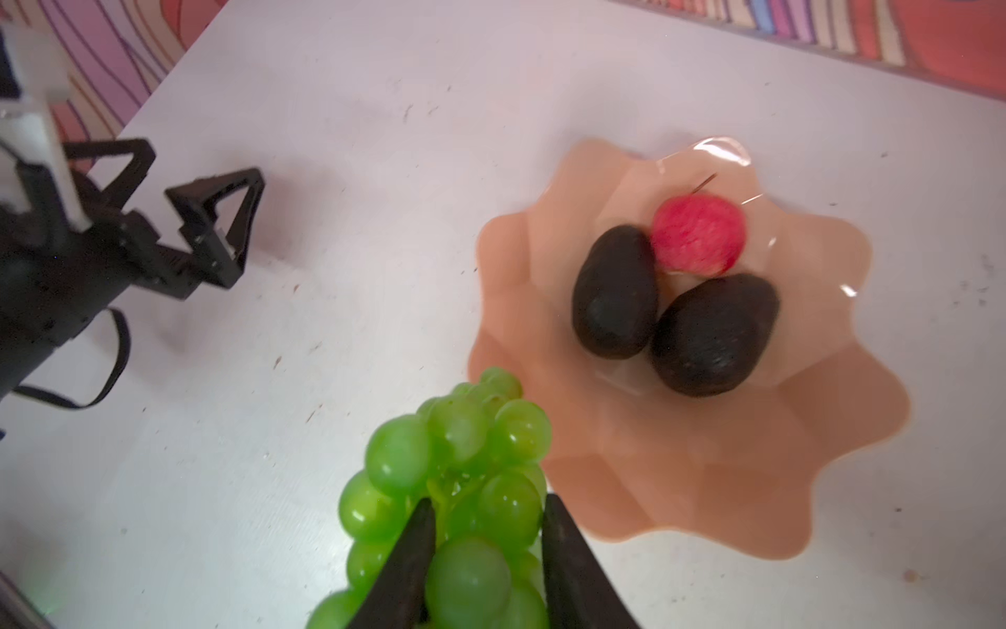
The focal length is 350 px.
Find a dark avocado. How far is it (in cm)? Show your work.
Location: (714, 326)
Endpoints: (680, 392), (744, 274)
Apparent span = sqrt((744 - 680)**2 + (392 - 274)**2) = 134 px
Physical span ~ 8.3 cm
Depth = focal length * physical span / apparent span = 350 * 8.3 / 134 = 21.7 cm
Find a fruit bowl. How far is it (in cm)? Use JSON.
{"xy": [658, 459], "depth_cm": 23.8}
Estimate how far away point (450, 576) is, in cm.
7.4
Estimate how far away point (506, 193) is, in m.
0.324
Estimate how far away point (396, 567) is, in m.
0.069
